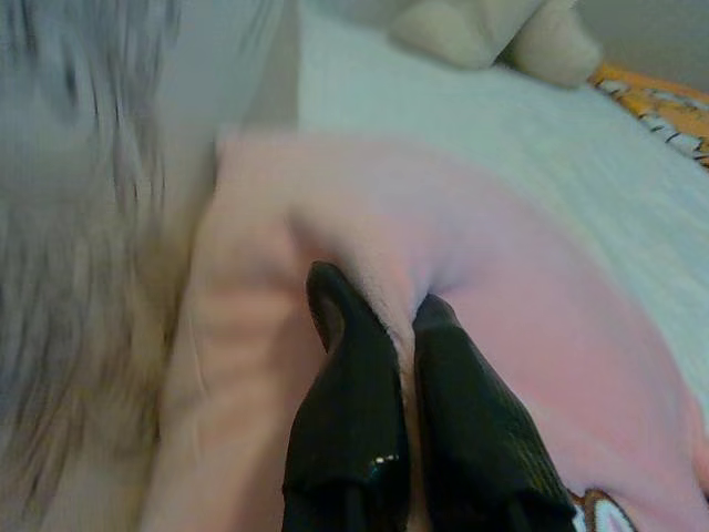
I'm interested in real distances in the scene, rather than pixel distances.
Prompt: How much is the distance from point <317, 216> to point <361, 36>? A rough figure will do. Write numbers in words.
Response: eighty-nine centimetres

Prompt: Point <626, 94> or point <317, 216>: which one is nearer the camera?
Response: point <317, 216>

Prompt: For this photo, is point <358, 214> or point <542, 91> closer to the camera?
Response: point <358, 214>

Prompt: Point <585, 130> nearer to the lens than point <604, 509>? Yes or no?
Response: no

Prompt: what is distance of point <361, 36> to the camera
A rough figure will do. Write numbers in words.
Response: eighty-nine centimetres

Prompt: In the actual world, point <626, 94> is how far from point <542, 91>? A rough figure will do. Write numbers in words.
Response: twenty-eight centimetres

